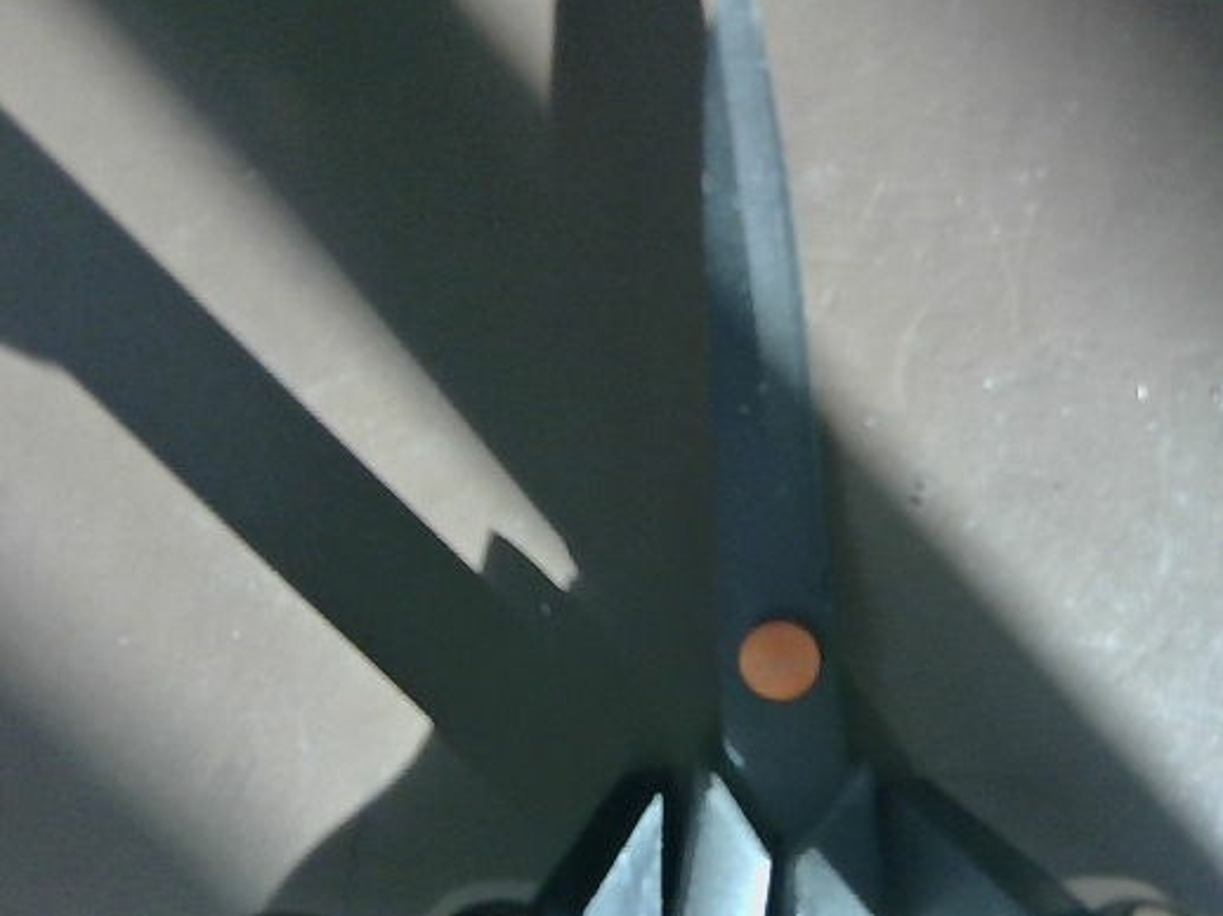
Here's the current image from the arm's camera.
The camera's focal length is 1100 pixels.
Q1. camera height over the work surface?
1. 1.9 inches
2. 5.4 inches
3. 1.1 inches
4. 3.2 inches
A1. 2

